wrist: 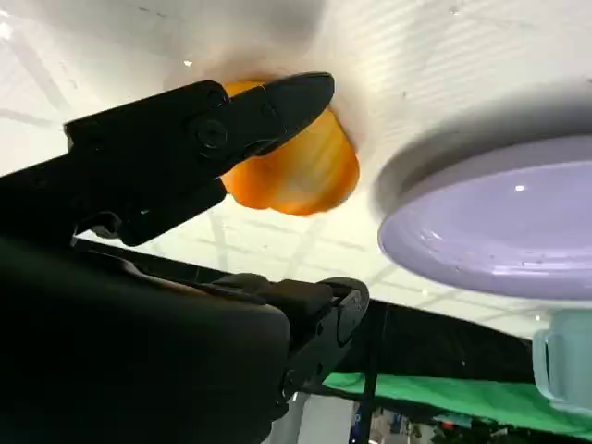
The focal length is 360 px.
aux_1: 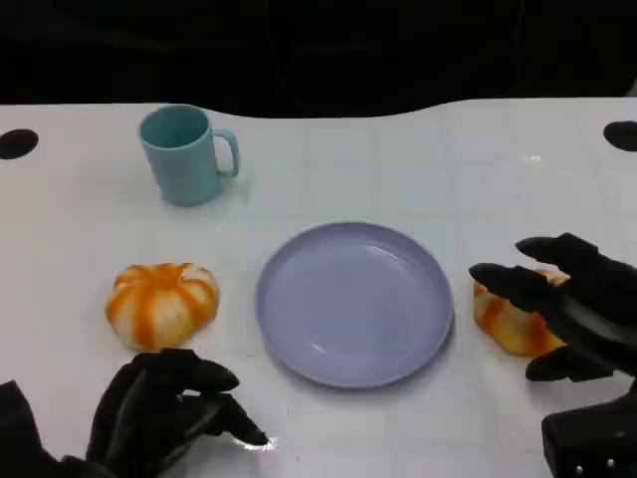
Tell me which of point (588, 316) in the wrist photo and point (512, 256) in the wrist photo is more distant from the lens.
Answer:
Point (588, 316) in the wrist photo.
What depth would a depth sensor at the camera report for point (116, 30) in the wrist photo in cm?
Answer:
Roughly 15.4 cm.
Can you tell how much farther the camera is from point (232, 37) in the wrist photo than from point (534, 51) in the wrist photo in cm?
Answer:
Roughly 2.2 cm.
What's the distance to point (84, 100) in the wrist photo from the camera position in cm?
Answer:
Roughly 21.0 cm.
